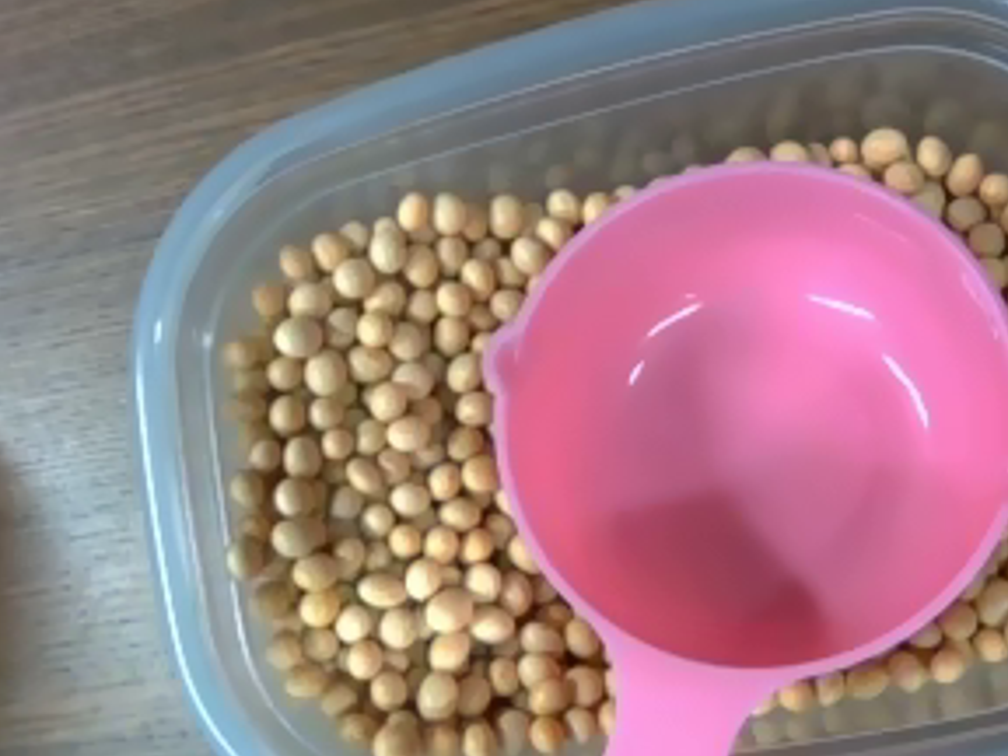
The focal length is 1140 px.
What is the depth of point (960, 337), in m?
0.16
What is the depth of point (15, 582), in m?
0.27
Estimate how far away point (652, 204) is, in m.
0.16
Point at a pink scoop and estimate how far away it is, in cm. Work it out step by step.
Position in the image: (775, 470)
Edge pixels: (497, 406), (826, 667)
Size in pixels = √((826 − 497)² + (667 − 406)²) = 420 px
True size ≈ 5.9 cm
Distance from the camera = focal length × true size / size in pixels = 1140 × 5.9 / 420 = 16.0 cm
